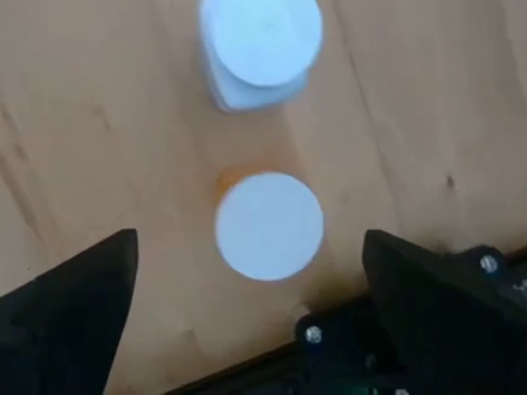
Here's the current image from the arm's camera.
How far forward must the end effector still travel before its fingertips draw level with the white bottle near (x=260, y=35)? Roughly 4.1 centimetres ahead of the tips.
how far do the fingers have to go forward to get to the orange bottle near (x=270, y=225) 4.4 centimetres more.
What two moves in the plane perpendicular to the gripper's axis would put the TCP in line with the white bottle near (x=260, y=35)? Move the gripper 0.2 centimetres right and 5.4 centimetres up.
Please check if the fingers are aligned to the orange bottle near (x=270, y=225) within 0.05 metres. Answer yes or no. yes
